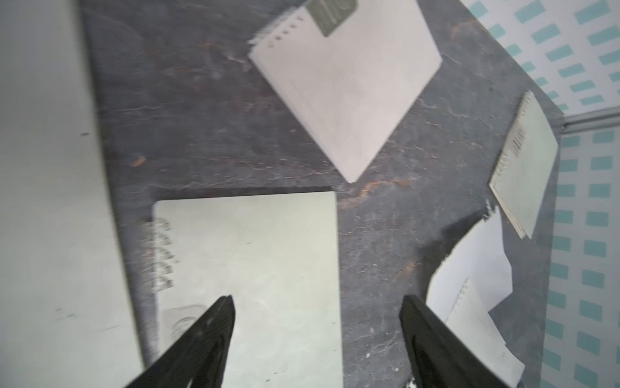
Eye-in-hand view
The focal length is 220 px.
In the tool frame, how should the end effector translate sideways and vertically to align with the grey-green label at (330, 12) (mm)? Move the gripper 18mm to the right and 137mm up.
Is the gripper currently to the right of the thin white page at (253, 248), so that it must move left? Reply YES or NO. YES
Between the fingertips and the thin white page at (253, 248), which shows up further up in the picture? In the picture, the thin white page at (253, 248) appears further up.
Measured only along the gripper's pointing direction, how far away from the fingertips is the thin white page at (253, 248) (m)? That'd be 0.083m.
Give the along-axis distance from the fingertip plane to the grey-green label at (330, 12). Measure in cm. Something like 20.7cm.
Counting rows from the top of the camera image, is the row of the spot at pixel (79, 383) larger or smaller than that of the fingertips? The row number is larger for the spot at pixel (79, 383).
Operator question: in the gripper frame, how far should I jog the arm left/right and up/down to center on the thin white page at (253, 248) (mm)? In the gripper's own frame, pointing the fingers straight at the thin white page at (253, 248) calls for a shift of 52mm to the left and 40mm down.
